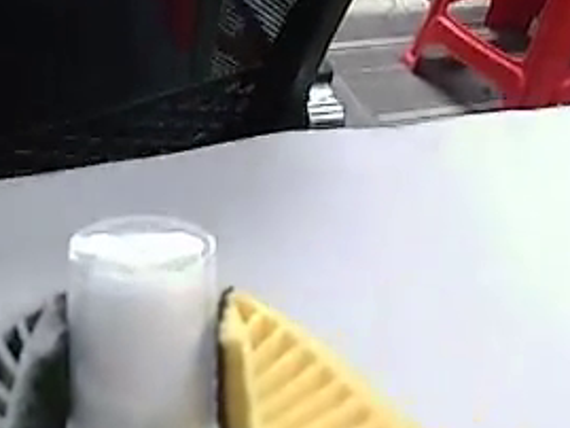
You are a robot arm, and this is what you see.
### From the camera's point of view, is the surface at column 431, row 265 more than 10 in away?
yes

### From the camera's point of view, is the surface at column 1, row 153 more than 40 in away?
no

### From the camera's point of view, is the surface at column 189, row 109 more than 30 in away?
no

### From the camera's point of view, is the surface at column 54, row 200 more than 34 in away?
no

### From the camera's point of view, is the surface at column 549, row 164 more than 9 in away?
yes

### From the camera's point of view, is the surface at column 568, row 297 more than 9.6 in away?
yes

### Let me know the depth of the surface at column 539, row 56. Use inches. Tell me briefly.
66.7 in, roughly.

